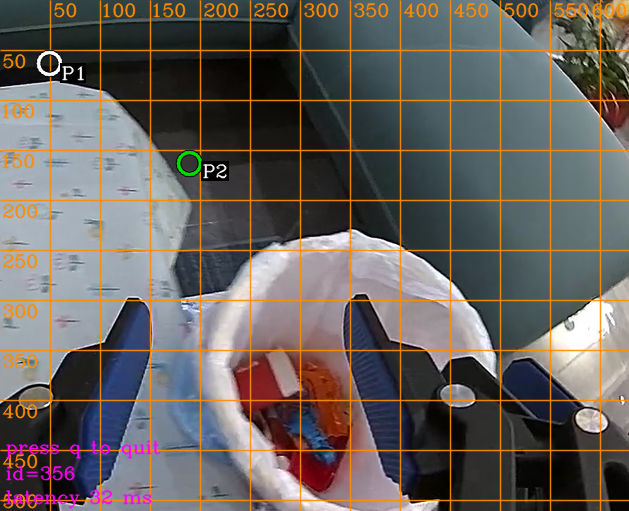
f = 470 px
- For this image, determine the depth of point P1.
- ~727mm
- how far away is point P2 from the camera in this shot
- ~988mm
